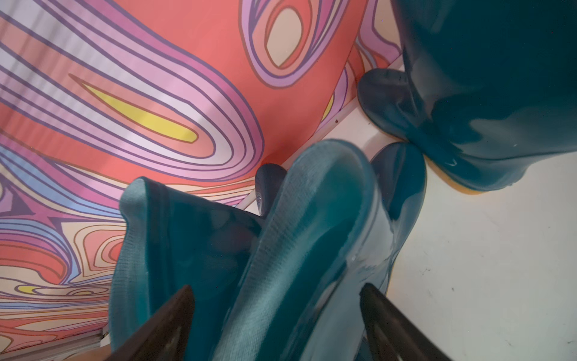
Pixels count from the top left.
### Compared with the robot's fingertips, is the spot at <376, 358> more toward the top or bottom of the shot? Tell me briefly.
The spot at <376, 358> is nearer the bottom of the shot than the robot's fingertips.

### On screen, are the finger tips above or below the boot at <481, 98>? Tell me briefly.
In the photo, the finger tips are below the boot at <481, 98>.

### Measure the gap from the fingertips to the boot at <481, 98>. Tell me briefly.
approx 18.4cm

